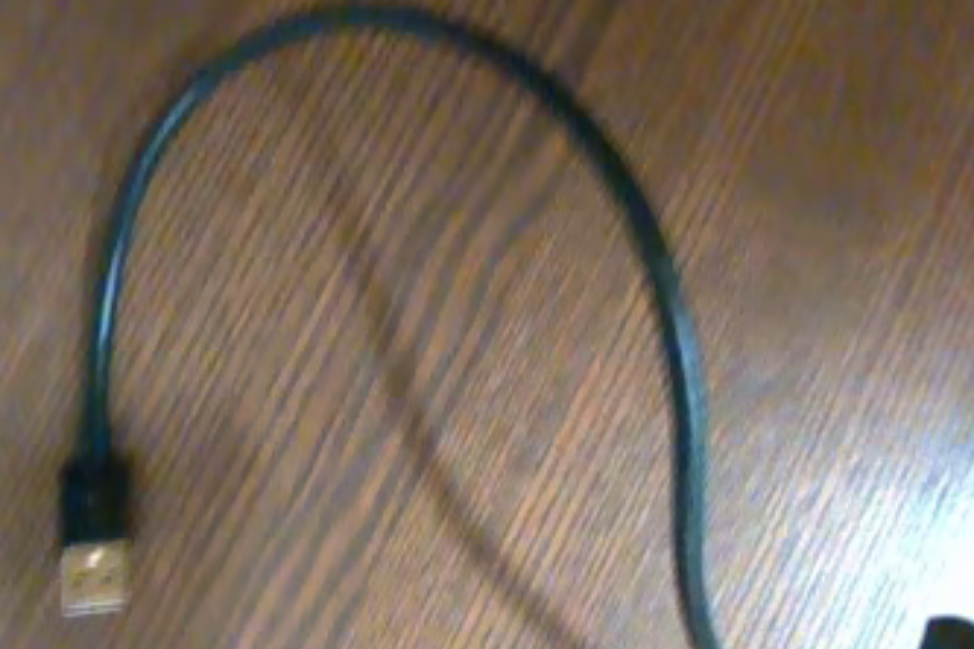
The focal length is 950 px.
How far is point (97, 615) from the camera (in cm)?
20.9
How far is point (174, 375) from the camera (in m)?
0.217
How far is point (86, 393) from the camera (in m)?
0.216
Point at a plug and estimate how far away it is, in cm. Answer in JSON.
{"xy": [95, 480], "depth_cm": 21.2}
